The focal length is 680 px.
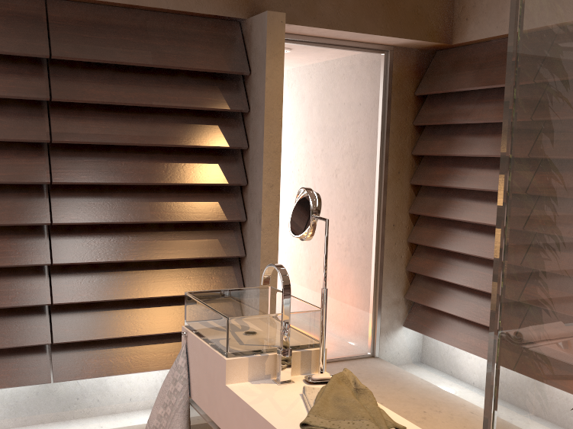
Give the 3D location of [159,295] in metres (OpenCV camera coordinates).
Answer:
(-0.63, 0.41, 3.37)

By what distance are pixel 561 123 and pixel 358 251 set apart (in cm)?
342

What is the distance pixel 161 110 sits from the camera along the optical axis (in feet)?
11.1

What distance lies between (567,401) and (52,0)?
9.76ft

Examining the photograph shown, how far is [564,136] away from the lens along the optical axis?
0.91m

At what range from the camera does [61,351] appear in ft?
10.7

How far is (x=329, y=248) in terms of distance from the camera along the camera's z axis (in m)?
4.22

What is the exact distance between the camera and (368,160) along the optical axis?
4.28 metres

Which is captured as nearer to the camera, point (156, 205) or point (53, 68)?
point (53, 68)

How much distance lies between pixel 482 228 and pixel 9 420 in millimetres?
2732

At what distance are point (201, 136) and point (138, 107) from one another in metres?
0.34

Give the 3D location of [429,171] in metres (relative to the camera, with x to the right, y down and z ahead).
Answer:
(0.90, -0.27, 4.30)

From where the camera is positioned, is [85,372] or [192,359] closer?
[192,359]

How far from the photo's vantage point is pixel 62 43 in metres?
3.09

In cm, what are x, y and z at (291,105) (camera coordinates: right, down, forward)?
(3, -64, 400)

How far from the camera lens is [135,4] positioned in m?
3.27

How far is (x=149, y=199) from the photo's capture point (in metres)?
3.36

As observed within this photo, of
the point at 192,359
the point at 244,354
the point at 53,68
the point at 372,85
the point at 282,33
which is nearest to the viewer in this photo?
the point at 244,354

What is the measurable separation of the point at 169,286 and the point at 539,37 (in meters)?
2.71

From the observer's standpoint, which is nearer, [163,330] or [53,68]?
[53,68]

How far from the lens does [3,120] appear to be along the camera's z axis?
9.90 feet

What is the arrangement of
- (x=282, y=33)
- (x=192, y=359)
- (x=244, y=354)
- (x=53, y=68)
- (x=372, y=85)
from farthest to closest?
(x=372, y=85) → (x=282, y=33) → (x=53, y=68) → (x=192, y=359) → (x=244, y=354)

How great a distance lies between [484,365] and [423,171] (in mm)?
1255
